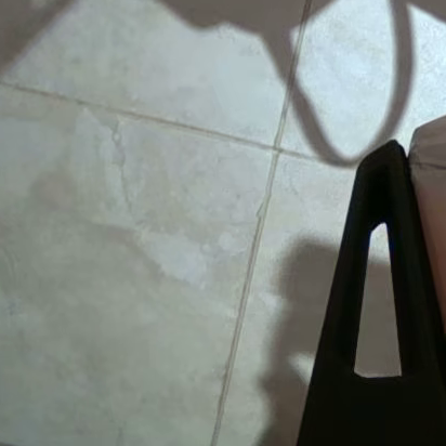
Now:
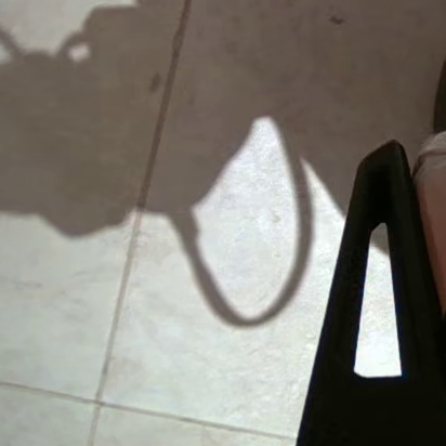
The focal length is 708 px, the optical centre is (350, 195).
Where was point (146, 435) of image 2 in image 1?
[328, 187]
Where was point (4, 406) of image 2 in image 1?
[181, 148]
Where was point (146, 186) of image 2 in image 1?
out of view
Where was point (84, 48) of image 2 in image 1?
out of view
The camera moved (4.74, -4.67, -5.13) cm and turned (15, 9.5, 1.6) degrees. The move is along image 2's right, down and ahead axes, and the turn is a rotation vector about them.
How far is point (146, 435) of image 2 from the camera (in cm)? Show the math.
Match in image 1: (328, 187)
Lens distortion: small
Without the rotation = (328, 187) rotated by (-15, -9.5, -1.6) degrees = (208, 381)
Parallax in x = 208 - 146 = 62 px
Pixels from centre = 208 - 350 = -142 px
Depth = (focal length * move right - pixels from centre * move ahead) / parallax = (708 * 4.74 - (-142) * (-5.13)) / 62 = (3355.92 - 728.46) / 62 = 2627.46 / 62 = 42.4 cm
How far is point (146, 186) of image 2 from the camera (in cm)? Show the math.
Match in image 1: out of view, so can't triangulate
Depth ≈ 38.1 cm
